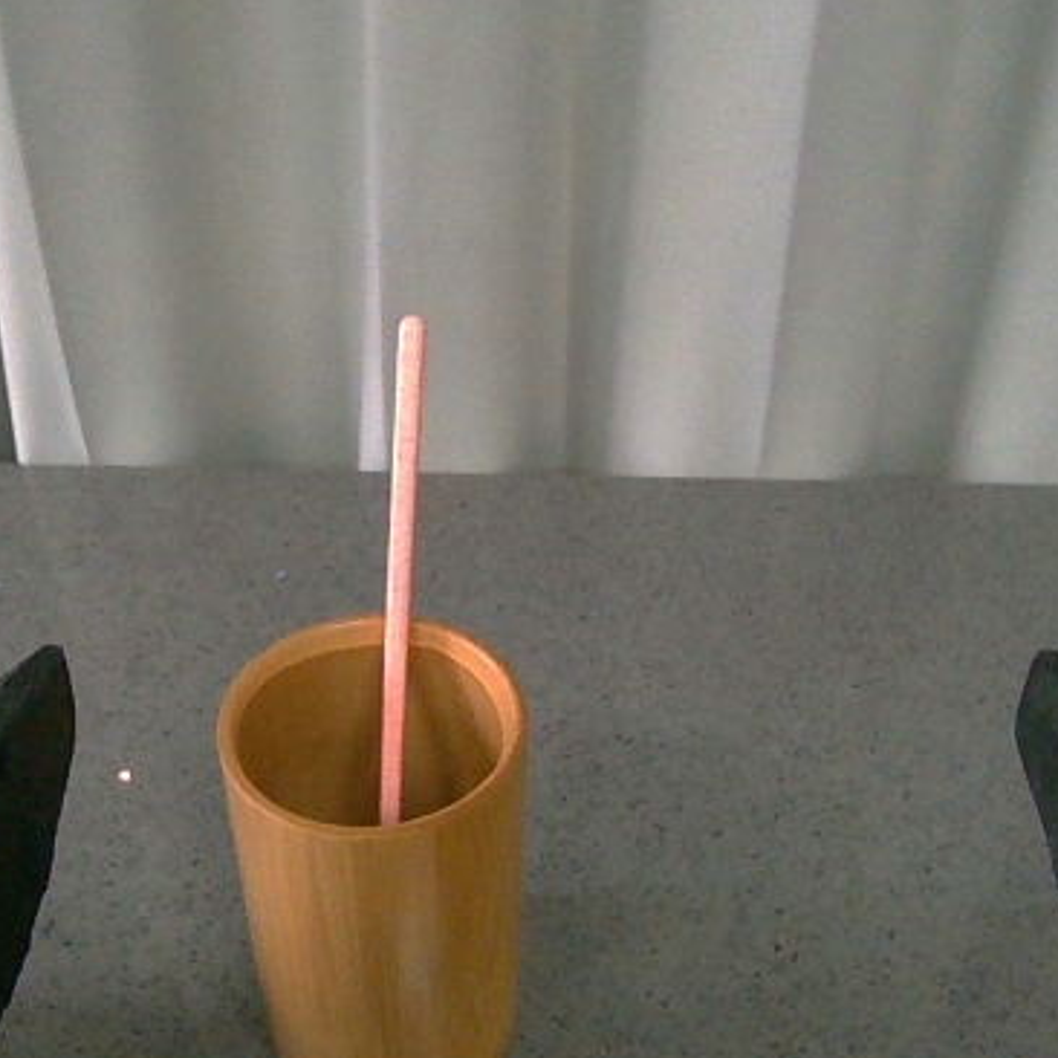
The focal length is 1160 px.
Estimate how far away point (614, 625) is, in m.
0.548
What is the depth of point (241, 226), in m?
0.626
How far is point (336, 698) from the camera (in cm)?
34.5
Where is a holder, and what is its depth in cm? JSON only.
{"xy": [371, 851], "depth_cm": 27.9}
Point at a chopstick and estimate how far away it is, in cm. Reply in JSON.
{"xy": [403, 559], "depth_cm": 33.3}
